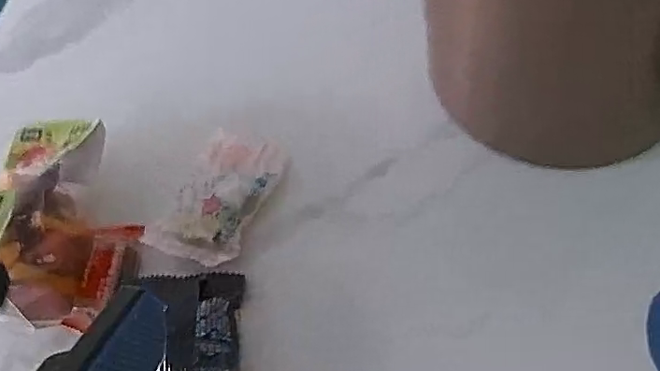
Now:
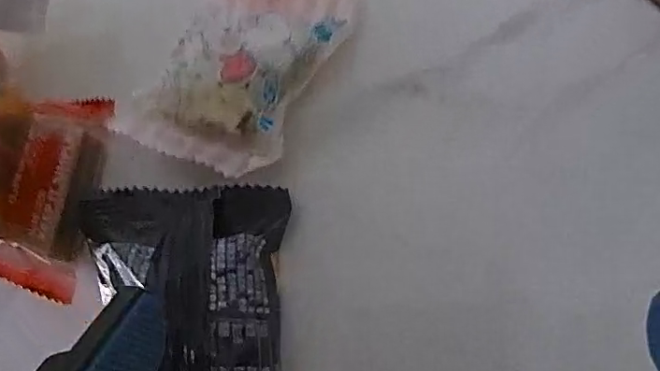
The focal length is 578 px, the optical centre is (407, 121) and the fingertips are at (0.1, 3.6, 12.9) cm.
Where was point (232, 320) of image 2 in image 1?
[207, 342]
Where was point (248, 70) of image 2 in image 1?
[217, 207]
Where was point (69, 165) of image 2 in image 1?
[118, 264]
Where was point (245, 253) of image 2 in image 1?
[217, 308]
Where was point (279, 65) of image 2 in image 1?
[236, 203]
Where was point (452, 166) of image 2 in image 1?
[338, 256]
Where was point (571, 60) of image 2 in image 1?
[416, 186]
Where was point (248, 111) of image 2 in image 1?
[218, 230]
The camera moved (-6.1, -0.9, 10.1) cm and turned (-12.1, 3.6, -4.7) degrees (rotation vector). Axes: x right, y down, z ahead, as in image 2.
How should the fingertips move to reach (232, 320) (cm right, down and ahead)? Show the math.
Match in image 1: (207, 342)
Lens distortion: too large to triangulate
Depth by eye ≈ 12.2 cm
Right of the camera ≈ -4.0 cm
Down from the camera ≈ 4.5 cm
Offset = (right, down, depth) − fingertips = (-4.0, 4.5, 12.2) − (0.1, 3.6, 12.9) = (-4.1, 0.9, -0.7) cm
Between the fingers? maybe
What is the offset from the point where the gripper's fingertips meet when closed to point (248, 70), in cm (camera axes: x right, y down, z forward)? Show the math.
Match in image 1: (217, 207)
Lens distortion: too large to triangulate
Depth by eye ≈ 14.4 cm
Right of the camera = (x − centre x) × depth / focal length = (248 − 407) × 14.4 / 578 = -4.0 cm
Down from the camera = (y − centre y) × depth / focal length = (70 − 121) × 14.4 / 578 = -1.3 cm
Offset = (right, down, depth) − fingertips = (-4.0, -1.3, 14.4) − (0.1, 3.6, 12.9) = (-4.1, -4.9, 1.5) cm
Between the fingers? no
